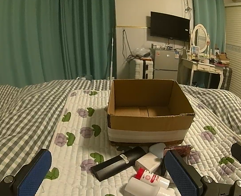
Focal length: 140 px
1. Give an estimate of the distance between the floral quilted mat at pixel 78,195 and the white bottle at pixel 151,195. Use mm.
137 mm
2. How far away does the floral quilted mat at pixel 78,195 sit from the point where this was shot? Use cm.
19.9 cm
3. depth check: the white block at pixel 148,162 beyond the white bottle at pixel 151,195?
yes
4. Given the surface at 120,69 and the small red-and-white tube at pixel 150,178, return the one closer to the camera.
the small red-and-white tube at pixel 150,178
